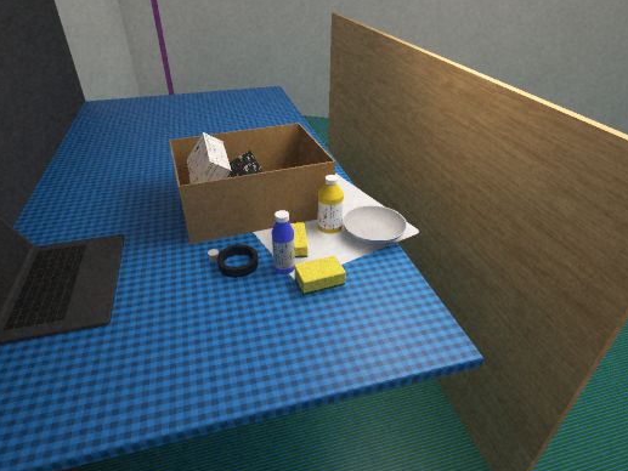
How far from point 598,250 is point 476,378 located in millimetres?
660

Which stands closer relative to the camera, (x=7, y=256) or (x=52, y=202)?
(x=7, y=256)

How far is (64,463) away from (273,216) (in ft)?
2.22

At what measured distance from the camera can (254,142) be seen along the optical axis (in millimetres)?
1279

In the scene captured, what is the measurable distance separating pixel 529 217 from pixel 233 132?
842 millimetres

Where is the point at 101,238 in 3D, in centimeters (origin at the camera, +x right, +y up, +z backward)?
(-55.4, -0.7, -105.6)

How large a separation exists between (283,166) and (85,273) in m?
0.68

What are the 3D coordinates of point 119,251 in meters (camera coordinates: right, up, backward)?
(-0.484, -0.040, -1.011)

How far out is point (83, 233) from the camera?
1094mm

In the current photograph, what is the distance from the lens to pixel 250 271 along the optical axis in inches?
37.92

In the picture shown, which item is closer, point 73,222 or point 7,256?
point 7,256

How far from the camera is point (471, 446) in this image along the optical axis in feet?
4.63

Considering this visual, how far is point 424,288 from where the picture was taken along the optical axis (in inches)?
36.69

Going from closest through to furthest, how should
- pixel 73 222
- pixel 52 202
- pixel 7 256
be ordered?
pixel 7 256 → pixel 73 222 → pixel 52 202

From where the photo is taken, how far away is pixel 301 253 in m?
1.01

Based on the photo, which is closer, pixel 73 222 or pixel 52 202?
pixel 73 222

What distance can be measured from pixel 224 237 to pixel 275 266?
0.653ft

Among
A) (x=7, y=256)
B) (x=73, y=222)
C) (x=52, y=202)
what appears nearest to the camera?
(x=7, y=256)

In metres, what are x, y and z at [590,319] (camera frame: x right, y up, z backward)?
(0.583, -0.177, -0.883)

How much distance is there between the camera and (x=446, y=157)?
1.31m

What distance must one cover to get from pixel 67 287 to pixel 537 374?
1155 millimetres

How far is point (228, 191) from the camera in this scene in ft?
3.31

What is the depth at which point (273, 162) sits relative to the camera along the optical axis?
1340mm
